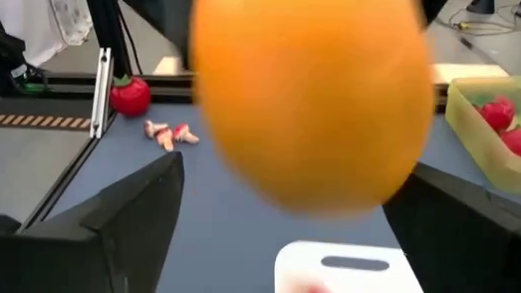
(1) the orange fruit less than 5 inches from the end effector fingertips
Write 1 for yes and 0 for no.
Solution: 1
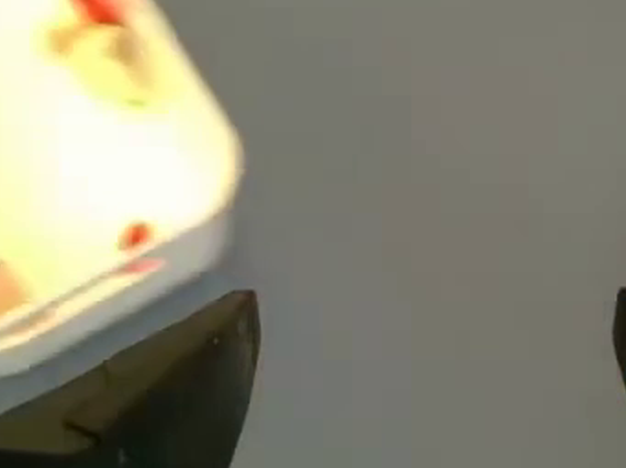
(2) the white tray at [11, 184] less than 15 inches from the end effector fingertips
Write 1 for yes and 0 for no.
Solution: 1
